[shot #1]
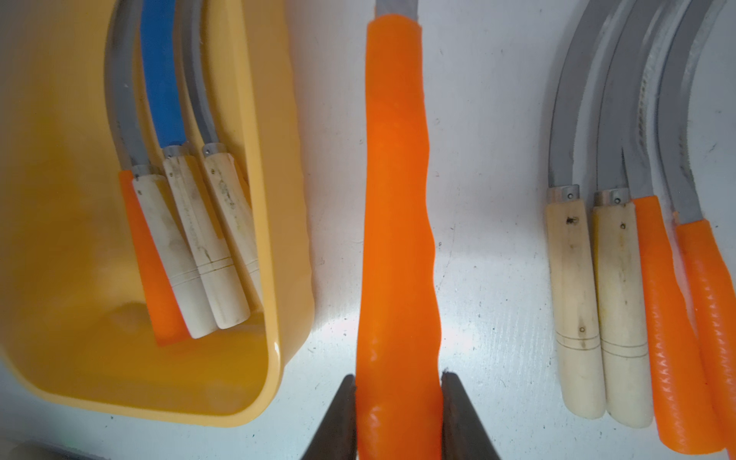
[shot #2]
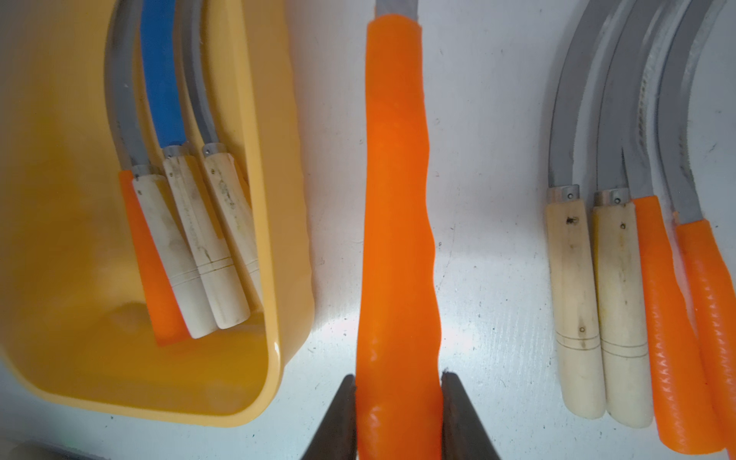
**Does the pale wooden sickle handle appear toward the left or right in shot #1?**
right

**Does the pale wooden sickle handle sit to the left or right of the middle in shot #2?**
right

